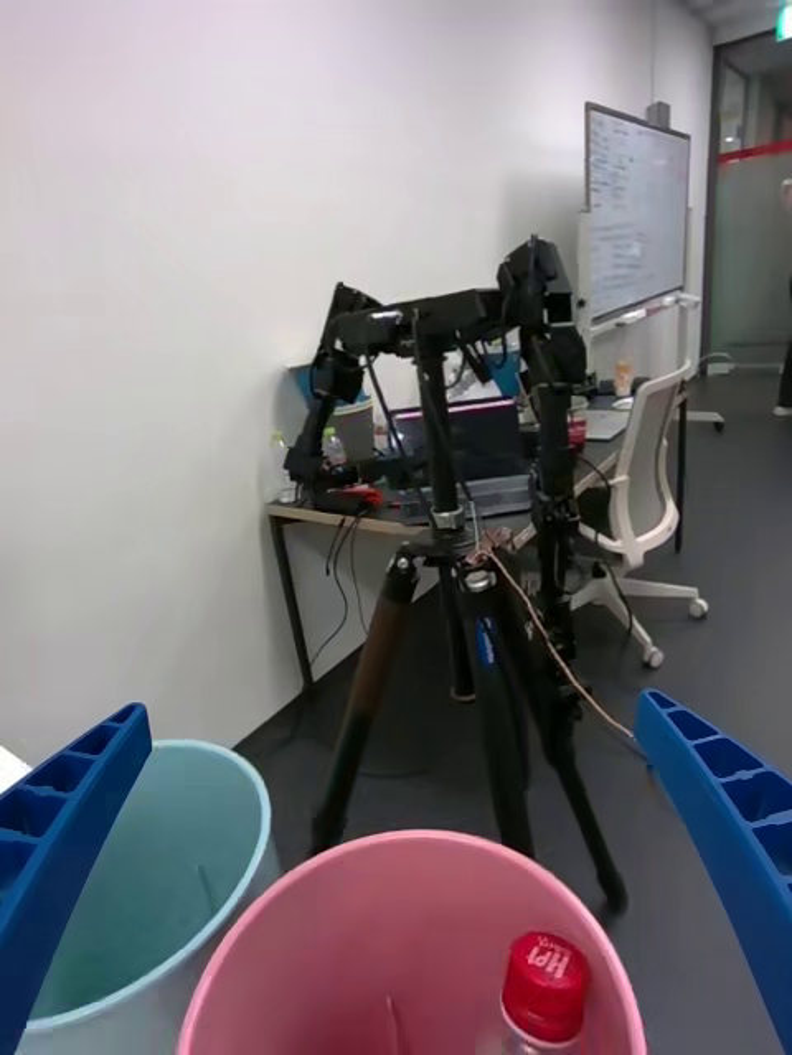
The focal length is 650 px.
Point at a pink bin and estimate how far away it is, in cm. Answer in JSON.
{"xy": [411, 925], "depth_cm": 30.9}
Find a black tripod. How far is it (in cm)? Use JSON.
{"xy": [472, 661], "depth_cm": 79.6}
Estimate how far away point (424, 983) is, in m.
0.312
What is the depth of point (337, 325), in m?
0.801
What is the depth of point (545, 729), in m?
0.836
